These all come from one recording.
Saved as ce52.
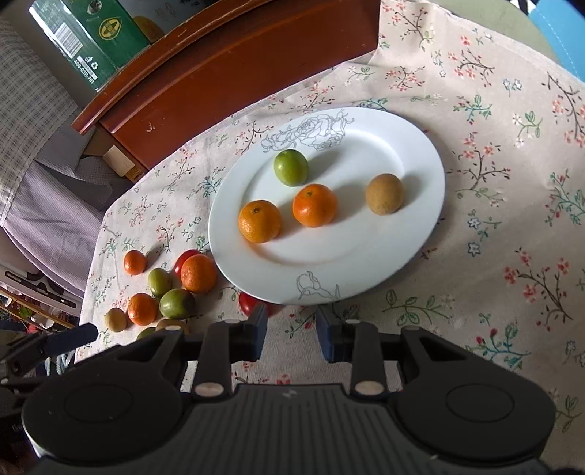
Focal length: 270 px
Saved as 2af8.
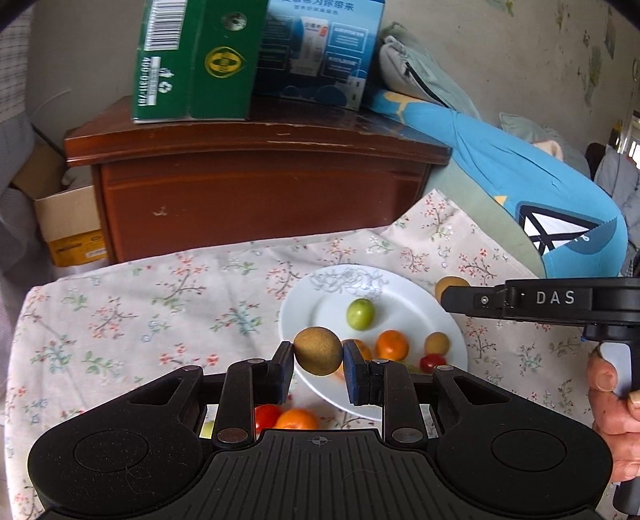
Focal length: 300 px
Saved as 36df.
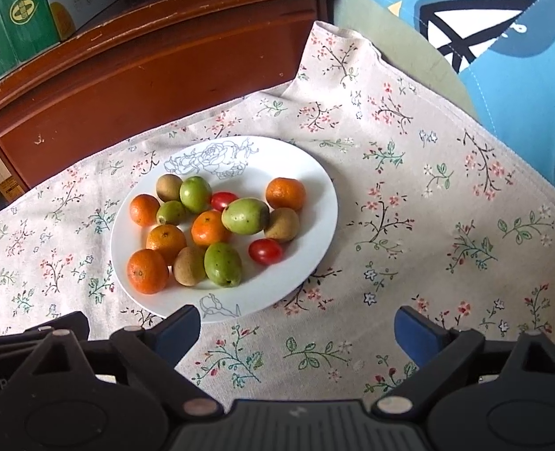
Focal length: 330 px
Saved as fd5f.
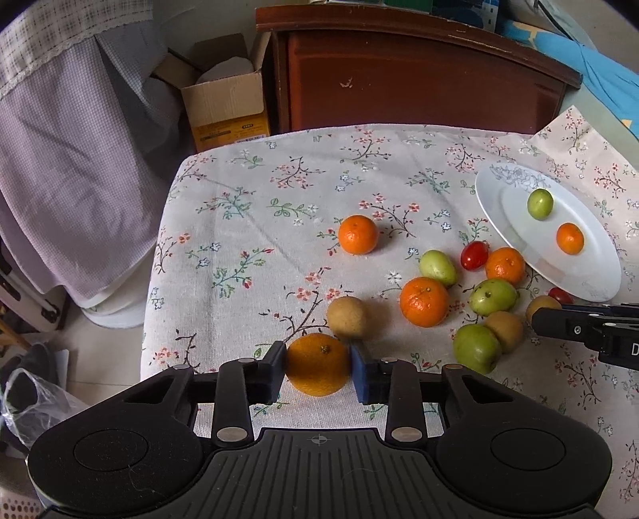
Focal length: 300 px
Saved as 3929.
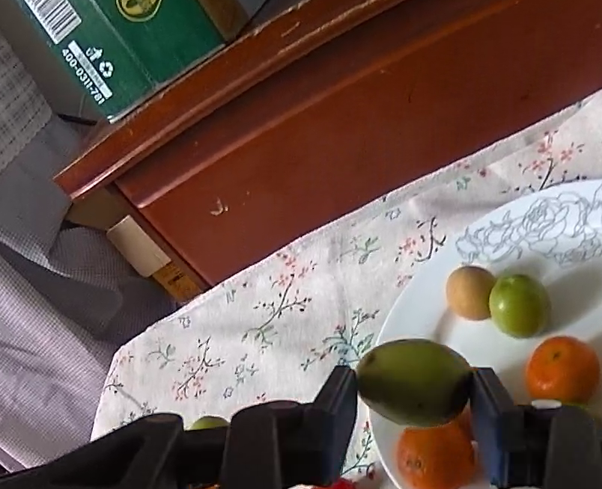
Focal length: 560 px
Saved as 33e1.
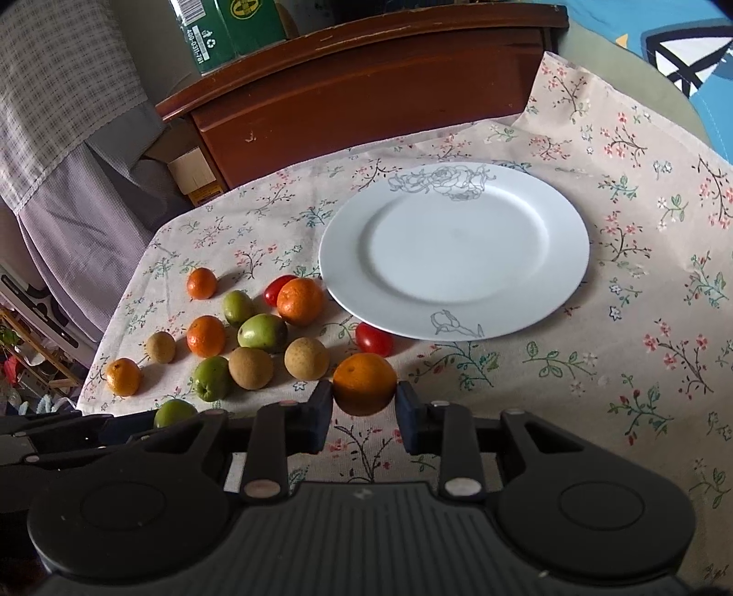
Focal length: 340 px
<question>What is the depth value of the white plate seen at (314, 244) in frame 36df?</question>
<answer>25.1 centimetres</answer>
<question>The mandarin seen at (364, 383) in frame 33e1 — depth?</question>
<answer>13.5 centimetres</answer>
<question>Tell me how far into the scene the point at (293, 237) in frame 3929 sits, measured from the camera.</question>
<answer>43.3 centimetres</answer>
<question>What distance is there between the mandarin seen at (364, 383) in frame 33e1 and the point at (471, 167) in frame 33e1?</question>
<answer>25.3 centimetres</answer>
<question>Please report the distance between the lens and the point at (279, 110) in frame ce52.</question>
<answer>32.2 centimetres</answer>
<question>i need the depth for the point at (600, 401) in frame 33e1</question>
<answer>14.6 centimetres</answer>
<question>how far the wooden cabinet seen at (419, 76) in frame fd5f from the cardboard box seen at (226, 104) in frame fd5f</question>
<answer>28.2 centimetres</answer>
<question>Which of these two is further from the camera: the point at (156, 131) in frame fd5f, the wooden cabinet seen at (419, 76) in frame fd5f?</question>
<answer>the point at (156, 131) in frame fd5f</answer>
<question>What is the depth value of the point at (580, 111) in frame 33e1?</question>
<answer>27.0 centimetres</answer>
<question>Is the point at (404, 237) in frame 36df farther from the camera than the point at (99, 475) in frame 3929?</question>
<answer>yes</answer>
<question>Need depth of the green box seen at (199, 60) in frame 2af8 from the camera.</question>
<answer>19.7 centimetres</answer>
